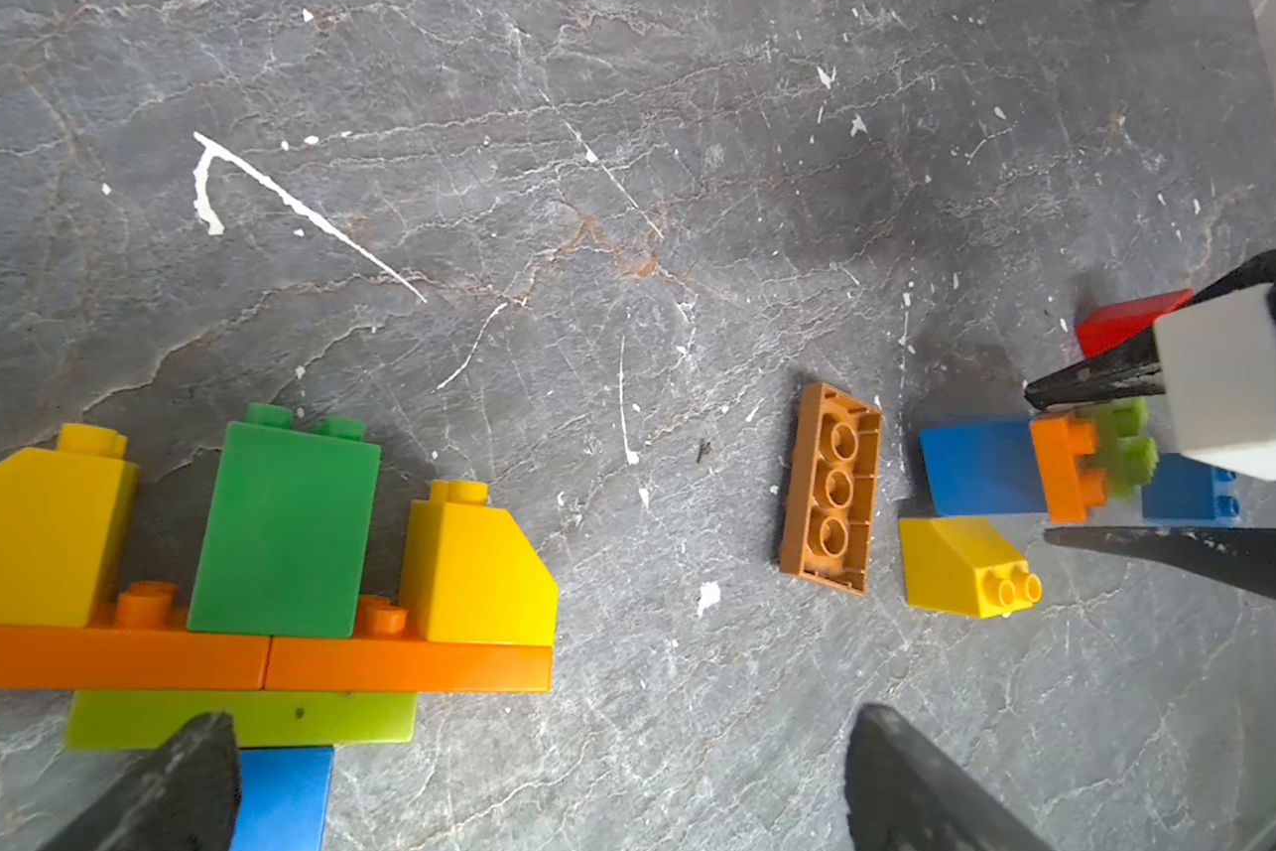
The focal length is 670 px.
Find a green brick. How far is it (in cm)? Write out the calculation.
Position in the image: (289, 522)
Opposite edges: (209, 514), (366, 539)
Size in the image = √((366 − 209)² + (539 − 514)²) = 159 px
Actual size ≈ 3.1 cm
Depth = focal length × actual size / size in the image = 670 × 3.1 / 159 = 13.1 cm
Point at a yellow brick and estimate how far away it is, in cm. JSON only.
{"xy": [11, 551], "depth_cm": 11.5}
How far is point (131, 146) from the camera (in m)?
0.161
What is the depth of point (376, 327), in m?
0.181
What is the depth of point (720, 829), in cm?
20.6
